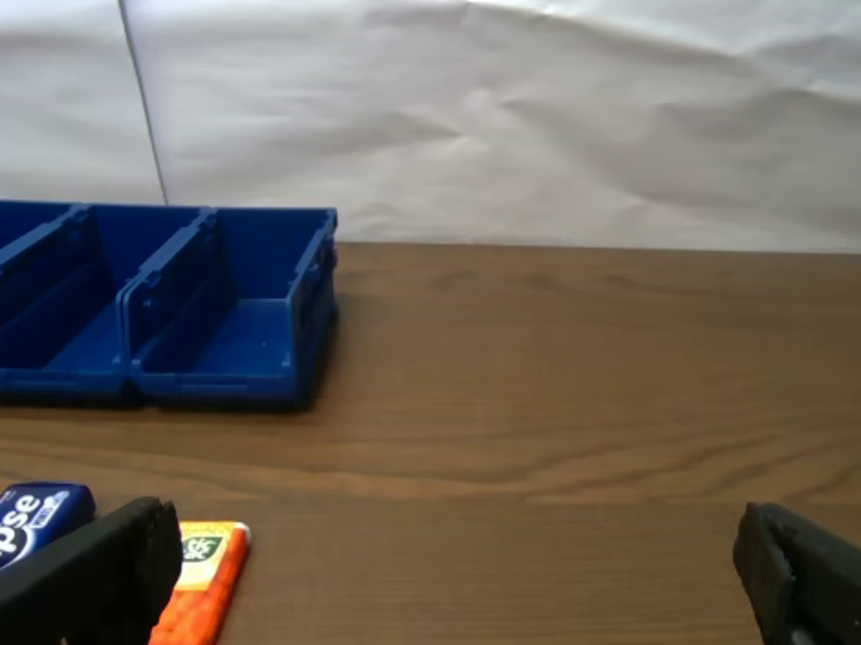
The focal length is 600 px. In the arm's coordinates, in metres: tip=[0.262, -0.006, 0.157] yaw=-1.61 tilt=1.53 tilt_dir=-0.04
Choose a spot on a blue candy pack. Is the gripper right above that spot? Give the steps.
Blue candy pack: pixel (41, 510)
Where the gripper would land: below the picture
Offset right in the picture ~ -0.192 m
Offset up in the picture ~ 0.118 m
Picture right, in the arm's axes = (cos(yaw), sin(yaw)) = (cos(-1.61), sin(-1.61)) = (-0.039, -0.999)
Picture up, in the arm's axes = (-sin(yaw), cos(yaw)) = (0.999, -0.039)
Move = offset right * picture right + offset up * picture up = -0.192 * (-0.039, -0.999) + 0.118 * (0.999, -0.039) = (0.125, 0.187) m
Target = tip + move = (0.262, -0.006) + (0.125, 0.187) = (0.387, 0.181) m
Distance to move = sqrt(0.125**2 + 0.187**2) = 0.225 m
Lined up (within 0.02 m)? 0.225 >= 0.02, so no
